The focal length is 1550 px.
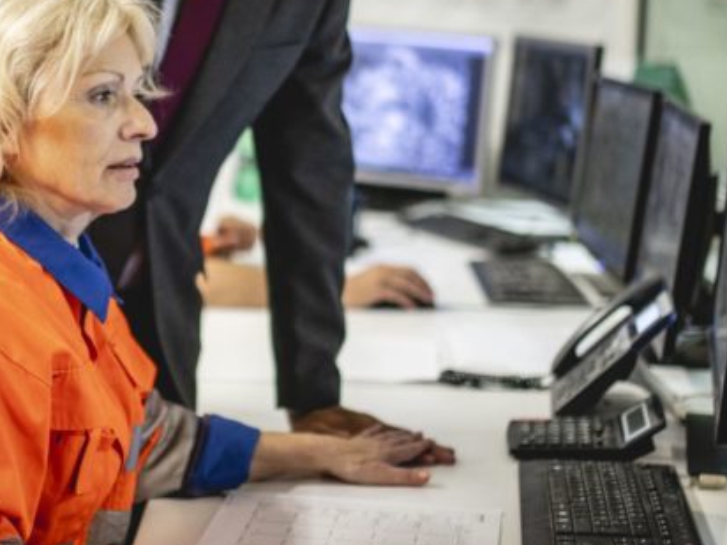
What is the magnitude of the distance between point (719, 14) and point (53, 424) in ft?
8.10

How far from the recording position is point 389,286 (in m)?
2.85

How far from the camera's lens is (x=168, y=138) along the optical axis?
208cm

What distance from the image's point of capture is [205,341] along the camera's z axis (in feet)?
8.71

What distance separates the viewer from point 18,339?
145 centimetres

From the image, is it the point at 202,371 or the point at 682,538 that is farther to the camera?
the point at 202,371

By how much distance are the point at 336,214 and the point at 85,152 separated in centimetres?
71

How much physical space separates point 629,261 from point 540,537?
44.6 inches

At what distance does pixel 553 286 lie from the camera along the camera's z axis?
306 centimetres

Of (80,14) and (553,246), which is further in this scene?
(553,246)

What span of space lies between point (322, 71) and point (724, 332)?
0.75 metres

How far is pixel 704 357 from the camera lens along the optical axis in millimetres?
2418

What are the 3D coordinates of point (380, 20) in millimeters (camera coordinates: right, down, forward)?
(46, -688, 4231)

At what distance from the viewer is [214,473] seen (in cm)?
181

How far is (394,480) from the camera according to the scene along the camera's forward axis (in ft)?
6.11

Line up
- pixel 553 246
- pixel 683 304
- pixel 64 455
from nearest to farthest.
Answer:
pixel 64 455 → pixel 683 304 → pixel 553 246

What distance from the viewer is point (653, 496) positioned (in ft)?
5.72

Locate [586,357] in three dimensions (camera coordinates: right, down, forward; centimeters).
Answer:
(30, 11, 219)

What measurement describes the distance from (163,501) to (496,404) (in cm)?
64

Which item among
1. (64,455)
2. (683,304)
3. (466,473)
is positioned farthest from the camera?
(683,304)

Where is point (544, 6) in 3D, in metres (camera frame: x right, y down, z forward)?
(0.48, -0.72, 4.22)

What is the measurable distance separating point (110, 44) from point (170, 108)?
0.46 m

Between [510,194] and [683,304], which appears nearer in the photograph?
[683,304]
